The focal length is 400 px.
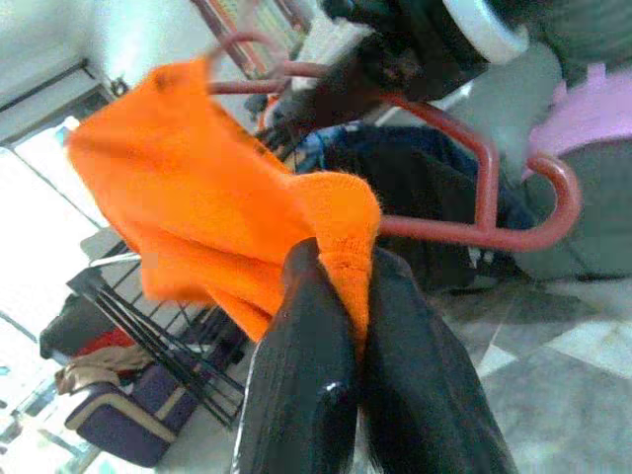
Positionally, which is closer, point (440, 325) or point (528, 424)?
point (440, 325)

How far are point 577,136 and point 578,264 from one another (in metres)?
0.377

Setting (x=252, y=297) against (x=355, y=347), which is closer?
(x=355, y=347)

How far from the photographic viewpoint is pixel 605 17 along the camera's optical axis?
3.527 ft

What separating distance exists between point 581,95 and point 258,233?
1166mm

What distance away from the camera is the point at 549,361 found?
3.256 ft

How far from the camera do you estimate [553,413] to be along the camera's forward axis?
902 millimetres

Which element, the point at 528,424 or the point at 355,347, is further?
the point at 528,424

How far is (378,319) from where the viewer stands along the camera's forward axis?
2.49 inches

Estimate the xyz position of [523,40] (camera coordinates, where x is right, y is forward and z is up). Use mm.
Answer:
(82, 159, 79)

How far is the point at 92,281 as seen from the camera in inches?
44.18

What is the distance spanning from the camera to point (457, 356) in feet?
0.198

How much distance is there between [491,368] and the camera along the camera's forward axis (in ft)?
3.554

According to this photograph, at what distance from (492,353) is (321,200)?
3.930ft

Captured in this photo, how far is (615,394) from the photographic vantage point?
85.7 cm

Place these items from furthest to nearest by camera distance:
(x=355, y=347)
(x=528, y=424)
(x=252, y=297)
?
(x=528, y=424)
(x=252, y=297)
(x=355, y=347)

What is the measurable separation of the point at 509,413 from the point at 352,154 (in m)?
0.732

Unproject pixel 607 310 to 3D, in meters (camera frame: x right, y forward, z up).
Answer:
(0.725, 0.993, -0.186)

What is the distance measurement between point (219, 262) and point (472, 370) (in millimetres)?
88

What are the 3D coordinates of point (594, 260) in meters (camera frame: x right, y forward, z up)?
(0.694, 0.996, -0.059)

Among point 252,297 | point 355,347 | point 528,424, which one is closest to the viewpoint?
point 355,347

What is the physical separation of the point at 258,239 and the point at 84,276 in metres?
1.188

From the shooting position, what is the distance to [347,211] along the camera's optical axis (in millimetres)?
74
